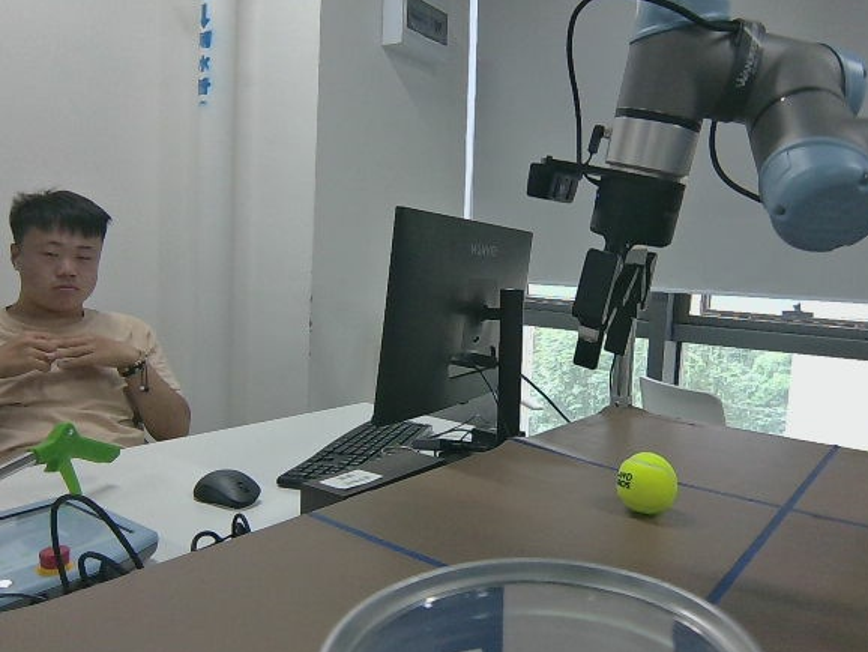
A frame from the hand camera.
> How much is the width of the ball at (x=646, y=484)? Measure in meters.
Probably around 0.068 meters.
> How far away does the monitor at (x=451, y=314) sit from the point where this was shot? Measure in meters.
Looks like 1.131 meters.
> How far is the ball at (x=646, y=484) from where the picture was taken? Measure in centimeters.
77.2 centimeters or so.
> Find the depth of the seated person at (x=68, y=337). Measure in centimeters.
I'd estimate 157.9 centimeters.
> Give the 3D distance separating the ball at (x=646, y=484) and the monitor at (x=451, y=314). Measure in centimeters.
Best guess: 46.9 centimeters.
